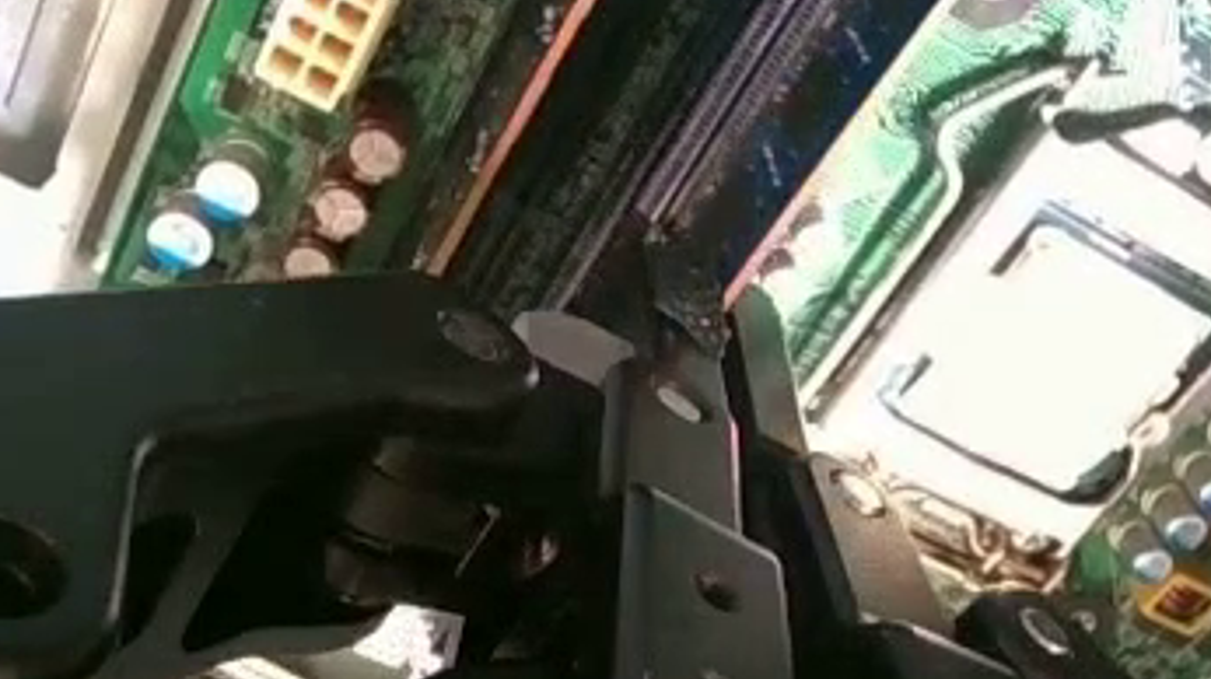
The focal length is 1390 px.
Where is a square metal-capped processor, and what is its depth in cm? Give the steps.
Pixel: (1097, 306)
Edges: (915, 482), (1198, 192)
Span in the image = √((1198 − 915)² + (482 − 192)²) = 405 px
Physical span ≈ 5.5 cm
Distance = focal length × physical span ÷ span in the image = 1390 × 5.5 ÷ 405 = 18.9 cm
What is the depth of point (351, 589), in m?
0.106
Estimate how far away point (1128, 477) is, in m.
0.199
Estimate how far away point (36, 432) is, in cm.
7.9
